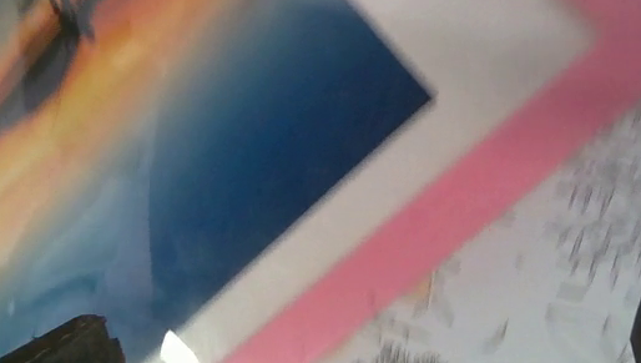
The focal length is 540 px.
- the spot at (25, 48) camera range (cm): 28.9
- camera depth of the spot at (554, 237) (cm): 16.5
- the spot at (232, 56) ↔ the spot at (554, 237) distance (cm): 14.4
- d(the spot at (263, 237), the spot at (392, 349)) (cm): 6.6
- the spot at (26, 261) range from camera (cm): 28.4
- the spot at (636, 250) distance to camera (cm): 15.4
